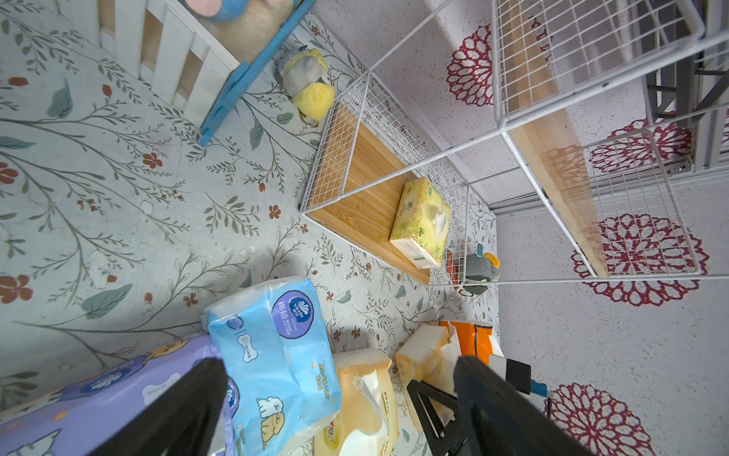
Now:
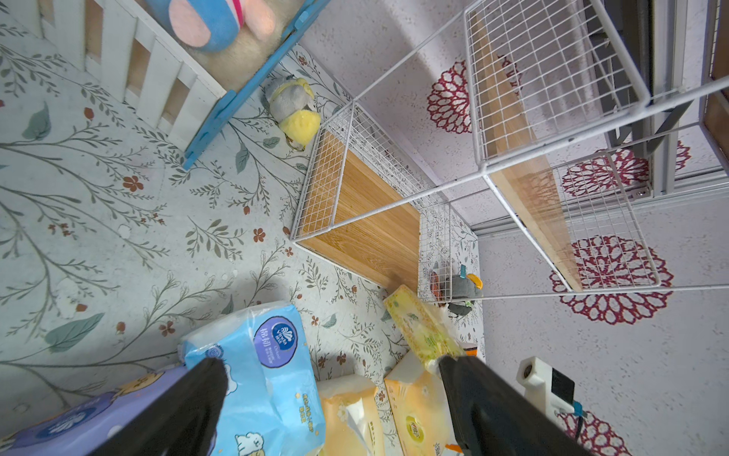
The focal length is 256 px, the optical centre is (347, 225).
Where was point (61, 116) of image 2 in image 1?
[81, 94]
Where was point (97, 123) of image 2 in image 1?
[115, 100]
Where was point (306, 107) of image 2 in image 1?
[320, 80]
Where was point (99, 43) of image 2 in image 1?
[112, 16]
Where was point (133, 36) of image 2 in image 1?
[145, 6]
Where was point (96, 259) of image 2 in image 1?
[122, 233]
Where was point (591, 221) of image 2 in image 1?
[622, 198]
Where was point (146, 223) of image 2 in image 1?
[167, 199]
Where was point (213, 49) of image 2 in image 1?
[224, 18]
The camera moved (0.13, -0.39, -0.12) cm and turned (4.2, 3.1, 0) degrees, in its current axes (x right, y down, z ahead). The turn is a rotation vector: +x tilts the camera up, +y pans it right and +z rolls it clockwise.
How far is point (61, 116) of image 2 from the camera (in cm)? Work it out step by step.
Same point in image 1: (81, 94)
Lens distortion: small
Without the rotation = (81, 94) rotated by (-4.2, -3.1, 0) degrees = (61, 110)
Shift in y = 110 - 116 = -6 px, too small to triangulate
Depth ~ 20.9 cm
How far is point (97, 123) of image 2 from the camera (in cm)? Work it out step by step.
Same point in image 1: (115, 100)
Lens distortion: small
Without the rotation = (115, 100) rotated by (-4.2, -3.1, 0) degrees = (97, 117)
Shift in y = 117 - 123 = -6 px, too small to triangulate
Depth ~ 22.5 cm
